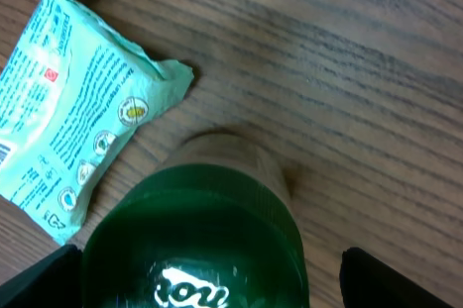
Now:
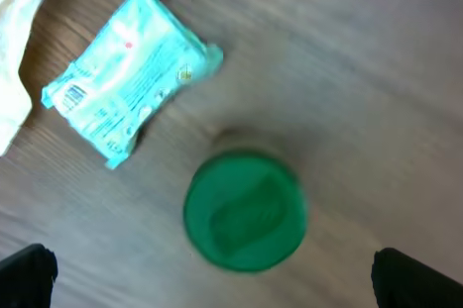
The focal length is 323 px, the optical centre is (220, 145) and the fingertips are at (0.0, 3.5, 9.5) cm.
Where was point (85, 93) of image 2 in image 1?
[7, 148]
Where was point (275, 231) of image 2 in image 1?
out of view
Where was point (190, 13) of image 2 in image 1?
[140, 15]
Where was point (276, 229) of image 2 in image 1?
out of view
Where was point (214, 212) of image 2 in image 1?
out of view
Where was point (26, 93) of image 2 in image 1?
out of view
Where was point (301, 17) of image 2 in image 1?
[305, 2]
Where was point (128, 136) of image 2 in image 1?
[68, 205]
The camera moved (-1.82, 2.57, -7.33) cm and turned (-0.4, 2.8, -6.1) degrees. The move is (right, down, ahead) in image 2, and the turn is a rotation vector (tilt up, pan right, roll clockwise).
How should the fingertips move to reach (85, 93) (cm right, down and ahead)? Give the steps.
Match in image 1: (7, 148)
Lens distortion: small
Without the rotation = (7, 148) rotated by (0.4, -2.8, 6.1) degrees = (-15, 122)
Disparity in x = -15 - 85 = -100 px
Pixels from centre = -15 - 220 = -235 px
Depth = (focal length * move right - pixels from centre * move ahead) / disparity = (323 * (-1.82) - (-235) * (-7.33)) / (-100) = (-587.86 - 1722.55) / (-100) = -2310.41 / (-100) = 23.1 cm
Right of the camera = (x - centre x) * depth / focal length = (85 - 220) * 23.1 / 323 = -9.7 cm
Down from the camera = (y - centre y) * depth / focal length = (93 - 145) * 23.1 / 323 = -3.7 cm
From the fingertips = (right, down, depth) - fingertips = (-9.7, -3.7, 23.1) - (0.0, 3.5, 9.5) = (-9.7, -7.2, 13.6) cm
Between the fingers? no
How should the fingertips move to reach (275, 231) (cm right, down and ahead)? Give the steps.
Match in image 1: out of view, so can't triangulate
Depth ≈ 16.3 cm
Right of the camera = (x - centre x) * depth / focal length = (275 - 220) * 16.3 / 323 = 2.8 cm
Down from the camera = (y - centre y) * depth / focal length = (231 - 145) * 16.3 / 323 = 4.3 cm
From the fingertips = (right, down, depth) - fingertips = (2.8, 4.3, 16.3) - (0.0, 3.5, 9.5) = (2.8, 0.8, 6.8) cm
Between the fingers? no
